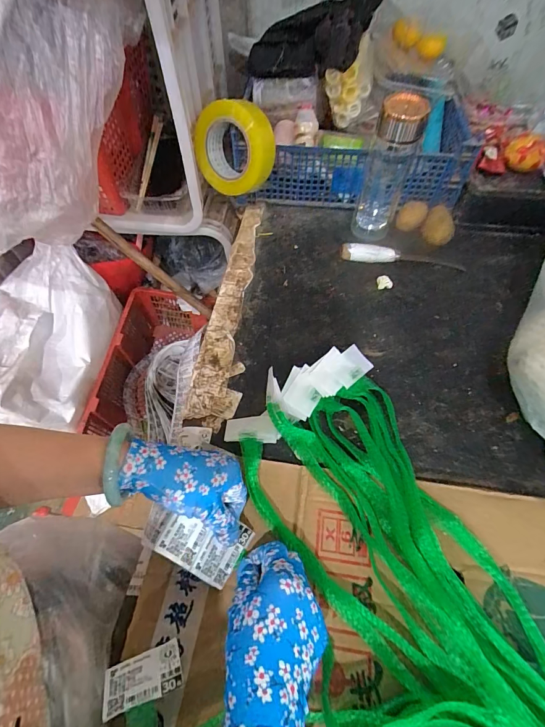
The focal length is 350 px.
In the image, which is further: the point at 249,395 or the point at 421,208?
the point at 421,208

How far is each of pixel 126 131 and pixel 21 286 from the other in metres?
0.392

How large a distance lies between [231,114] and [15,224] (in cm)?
32.5

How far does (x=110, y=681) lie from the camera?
286 mm

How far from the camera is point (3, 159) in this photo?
1.373 feet

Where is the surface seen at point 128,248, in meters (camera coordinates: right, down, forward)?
(-0.272, -0.218, 0.659)

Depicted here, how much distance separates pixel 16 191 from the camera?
43.2 cm

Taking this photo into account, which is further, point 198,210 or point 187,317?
point 187,317

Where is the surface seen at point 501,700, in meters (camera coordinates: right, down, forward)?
(0.171, 0.251, 0.260)

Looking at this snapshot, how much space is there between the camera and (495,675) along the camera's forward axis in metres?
0.269

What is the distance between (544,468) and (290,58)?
692 mm

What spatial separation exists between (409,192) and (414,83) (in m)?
0.142

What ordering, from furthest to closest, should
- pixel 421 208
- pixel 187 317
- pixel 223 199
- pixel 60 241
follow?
pixel 187 317 → pixel 223 199 → pixel 421 208 → pixel 60 241

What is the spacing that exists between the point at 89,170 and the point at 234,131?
21.8 cm

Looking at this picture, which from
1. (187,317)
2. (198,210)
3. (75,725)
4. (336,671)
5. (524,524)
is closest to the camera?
(75,725)

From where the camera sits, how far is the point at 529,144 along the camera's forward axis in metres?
0.552

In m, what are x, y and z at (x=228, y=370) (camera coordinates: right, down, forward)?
(-0.060, 0.010, 0.471)

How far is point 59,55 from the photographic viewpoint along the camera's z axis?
405 millimetres

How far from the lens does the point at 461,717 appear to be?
265mm

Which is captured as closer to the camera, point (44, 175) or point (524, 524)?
point (524, 524)

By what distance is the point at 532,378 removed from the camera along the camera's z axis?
364 millimetres

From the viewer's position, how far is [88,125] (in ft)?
1.420

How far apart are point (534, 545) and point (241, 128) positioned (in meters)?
0.635
